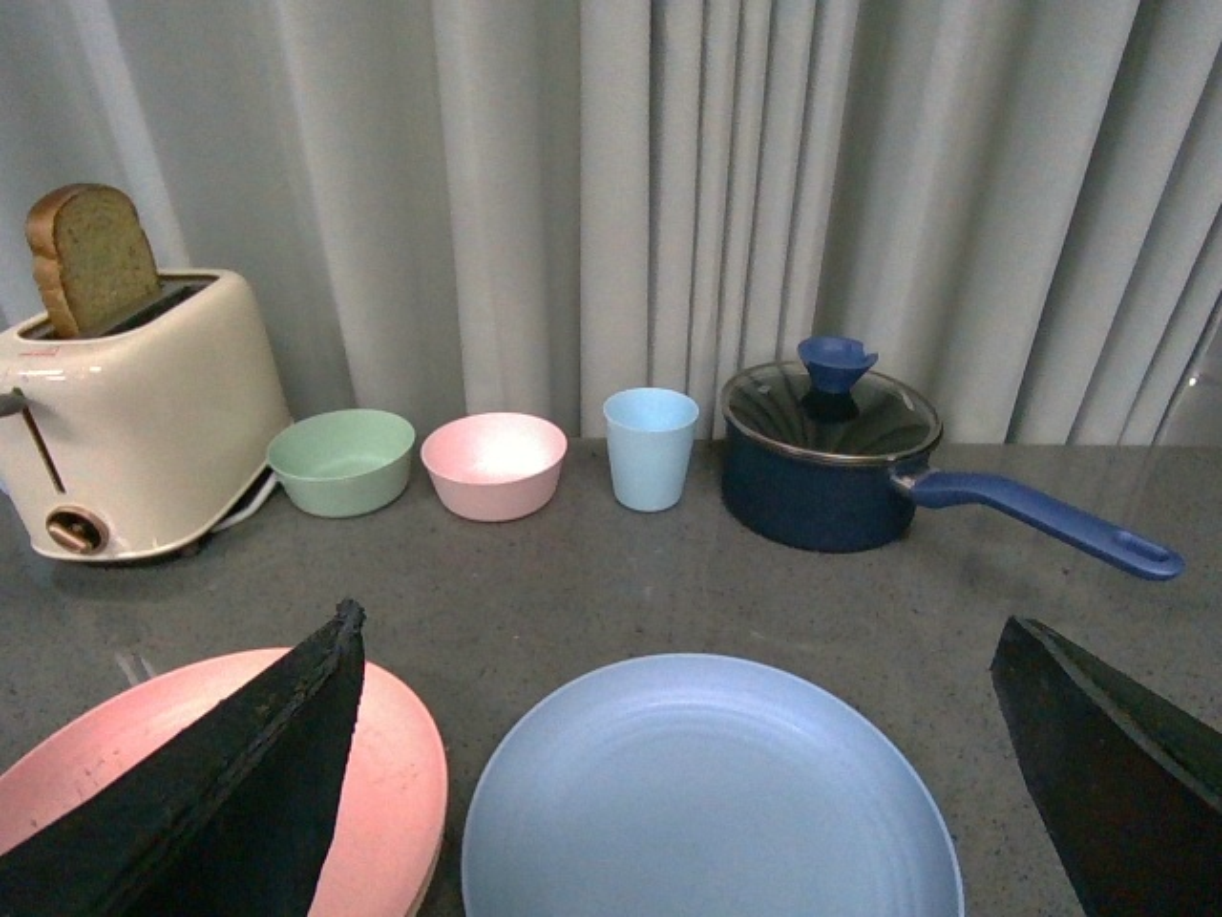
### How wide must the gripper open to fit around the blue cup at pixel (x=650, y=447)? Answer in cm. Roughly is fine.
7

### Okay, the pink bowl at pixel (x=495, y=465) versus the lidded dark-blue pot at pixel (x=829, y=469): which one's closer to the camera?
lidded dark-blue pot

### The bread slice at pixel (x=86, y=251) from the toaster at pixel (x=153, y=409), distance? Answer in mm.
134

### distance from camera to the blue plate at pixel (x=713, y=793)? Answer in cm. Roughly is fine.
39

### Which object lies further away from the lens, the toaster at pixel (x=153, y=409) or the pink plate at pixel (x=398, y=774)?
toaster

